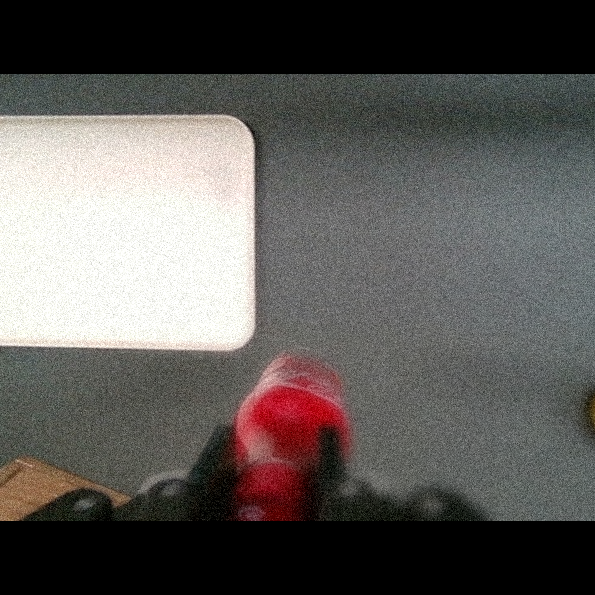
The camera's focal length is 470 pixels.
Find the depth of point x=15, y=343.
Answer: 58cm
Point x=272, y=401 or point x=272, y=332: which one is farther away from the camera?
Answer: Point x=272, y=332
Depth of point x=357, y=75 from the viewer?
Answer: 51cm
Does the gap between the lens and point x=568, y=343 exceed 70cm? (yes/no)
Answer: No
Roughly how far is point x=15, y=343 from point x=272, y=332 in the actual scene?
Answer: 32cm
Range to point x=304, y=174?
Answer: 53cm
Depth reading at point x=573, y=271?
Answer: 54cm
